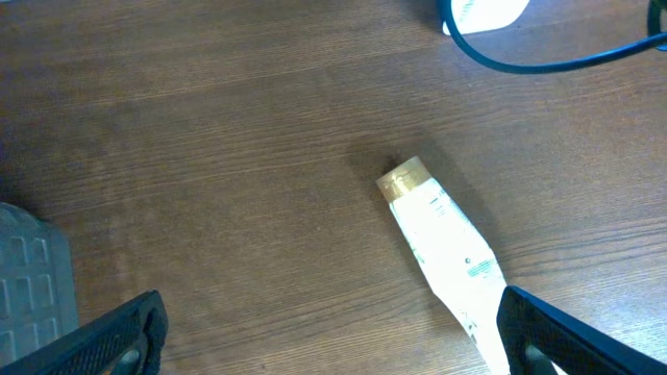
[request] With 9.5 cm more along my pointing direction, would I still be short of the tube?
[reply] Yes.
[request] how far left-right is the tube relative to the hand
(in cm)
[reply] right: 10.7
